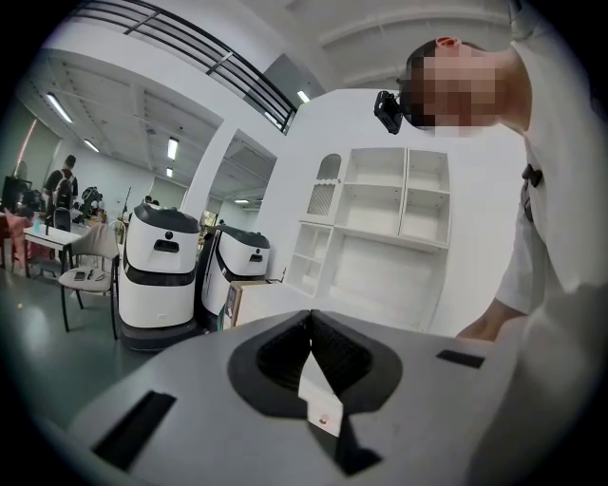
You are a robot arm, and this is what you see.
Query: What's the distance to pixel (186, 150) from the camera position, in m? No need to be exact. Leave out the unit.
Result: 2.4
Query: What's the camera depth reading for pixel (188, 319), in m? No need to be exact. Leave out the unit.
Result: 0.9
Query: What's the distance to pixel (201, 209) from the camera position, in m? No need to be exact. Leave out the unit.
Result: 1.4
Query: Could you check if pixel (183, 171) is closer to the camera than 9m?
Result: Yes
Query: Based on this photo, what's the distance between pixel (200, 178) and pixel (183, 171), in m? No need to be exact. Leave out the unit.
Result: 4.1
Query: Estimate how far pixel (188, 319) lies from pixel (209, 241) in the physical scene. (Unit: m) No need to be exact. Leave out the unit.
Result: 0.8
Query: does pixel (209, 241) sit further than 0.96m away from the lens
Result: Yes
